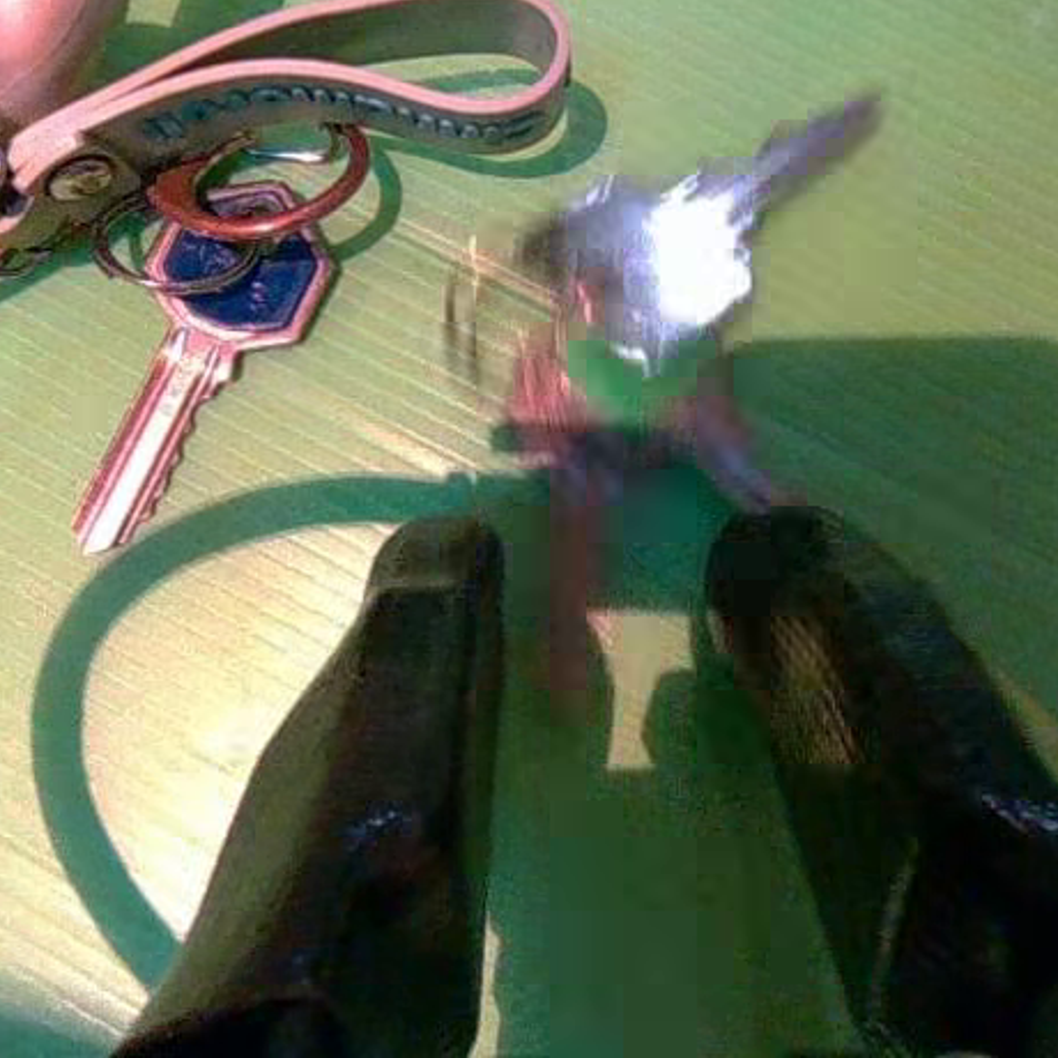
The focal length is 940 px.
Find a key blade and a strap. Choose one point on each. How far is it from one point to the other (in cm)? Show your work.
Key blade: at (189, 369), depth ≈ 11.2 cm
Strap: at (297, 63), depth ≈ 9.7 cm
Offset in the image plane ≈ 3.4 cm
Depth offset = 11.2 - 9.7 = 1.5 cm
Distance = sqrt(offset in the image plane^2 + depth offset^2) = sqrt(3.4^2 + 1.5^2) = 3.7 cm
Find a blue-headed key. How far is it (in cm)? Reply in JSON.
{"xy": [261, 311], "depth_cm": 11.2}
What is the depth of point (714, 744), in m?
0.10
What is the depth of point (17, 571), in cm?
10.9
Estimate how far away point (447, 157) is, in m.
0.12
